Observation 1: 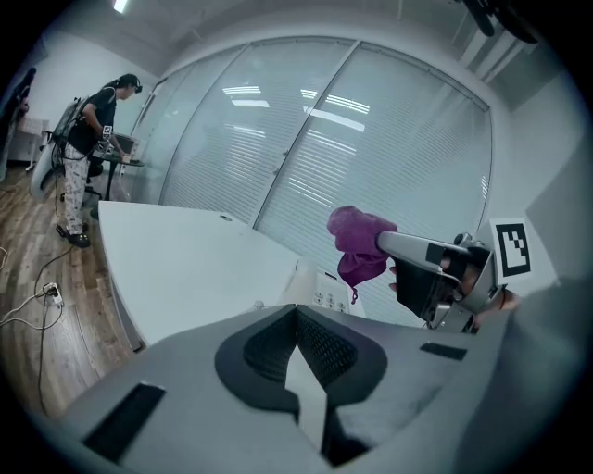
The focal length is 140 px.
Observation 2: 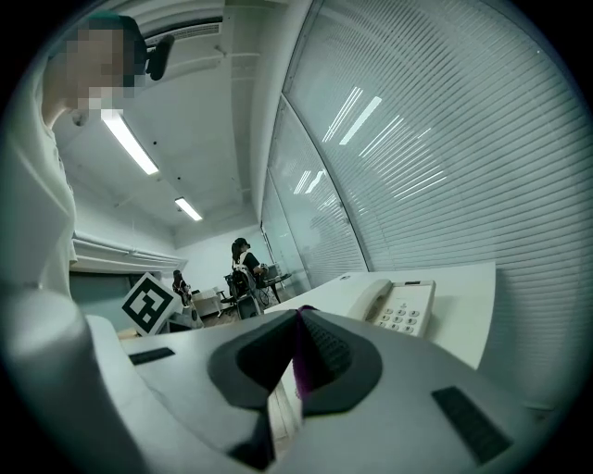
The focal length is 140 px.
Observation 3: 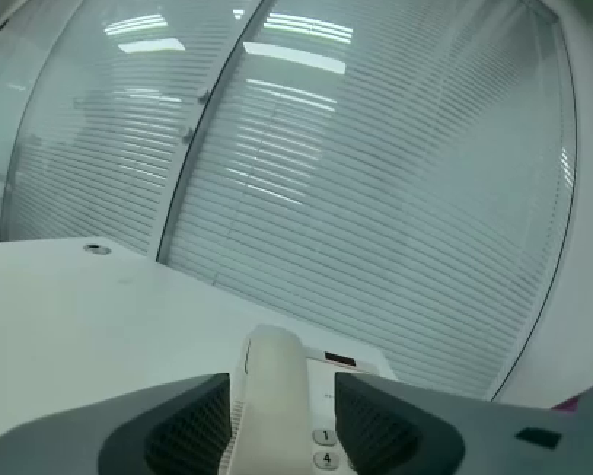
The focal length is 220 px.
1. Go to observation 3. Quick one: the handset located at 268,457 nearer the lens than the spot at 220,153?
yes
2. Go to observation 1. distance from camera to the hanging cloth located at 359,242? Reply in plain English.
Looking through the camera, the hanging cloth located at 359,242 is about 6.9 inches away.
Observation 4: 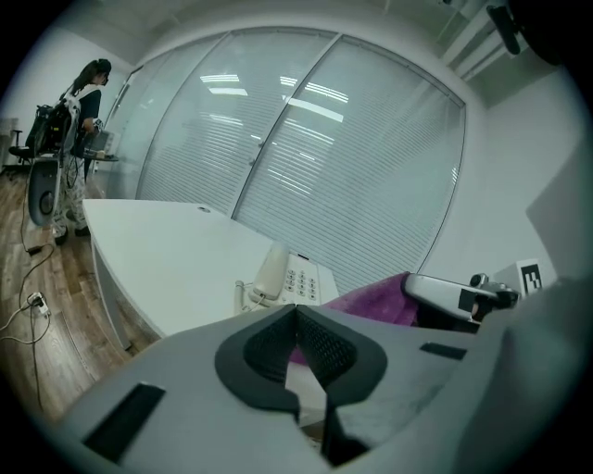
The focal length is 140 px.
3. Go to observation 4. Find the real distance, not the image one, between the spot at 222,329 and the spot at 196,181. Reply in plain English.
The distance separating the spot at 222,329 and the spot at 196,181 is roughly 38.7 inches.
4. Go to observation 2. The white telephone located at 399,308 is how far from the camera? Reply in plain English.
The camera sees the white telephone located at 399,308 at a depth of 9.4 inches.
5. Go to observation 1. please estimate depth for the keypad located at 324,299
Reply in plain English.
From the look of it, the keypad located at 324,299 is 11.4 inches from the camera.
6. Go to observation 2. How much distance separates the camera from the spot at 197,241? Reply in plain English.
The spot at 197,241 appears at a camera distance of 165.8 inches.
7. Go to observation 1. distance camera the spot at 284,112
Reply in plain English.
The spot at 284,112 is at a depth of 25.6 inches.
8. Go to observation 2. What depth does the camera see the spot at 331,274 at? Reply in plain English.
Measured from the camera, the spot at 331,274 is 48.1 inches away.
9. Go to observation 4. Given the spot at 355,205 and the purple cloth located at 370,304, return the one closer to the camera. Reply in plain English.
When the spot at 355,205 and the purple cloth located at 370,304 are compared by distance to the camera, the closer is the purple cloth located at 370,304.
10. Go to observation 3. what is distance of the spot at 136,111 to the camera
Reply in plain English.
The distance from the camera to the spot at 136,111 is 20.4 inches.
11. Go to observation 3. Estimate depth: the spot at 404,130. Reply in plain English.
The depth of the spot at 404,130 is 19.1 inches.
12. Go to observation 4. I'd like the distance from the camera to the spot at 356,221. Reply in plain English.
The range from the camera to the spot at 356,221 is 26.3 inches.
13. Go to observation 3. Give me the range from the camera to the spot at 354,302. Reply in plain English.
The image puts the spot at 354,302 at a depth of 19.5 inches.
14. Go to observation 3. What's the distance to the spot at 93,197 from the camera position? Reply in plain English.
The camera depth at the spot at 93,197 is 20.9 inches.
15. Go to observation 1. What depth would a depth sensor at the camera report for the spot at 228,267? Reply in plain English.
From where the picture was taken, the spot at 228,267 is about 12.5 inches away.
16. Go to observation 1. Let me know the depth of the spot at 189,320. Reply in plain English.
The estimated depth of the spot at 189,320 from the camera is 5.9 inches.
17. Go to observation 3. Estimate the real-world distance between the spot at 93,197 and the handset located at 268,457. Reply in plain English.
The direct distance between the spot at 93,197 and the handset located at 268,457 works out to 31.3 inches.
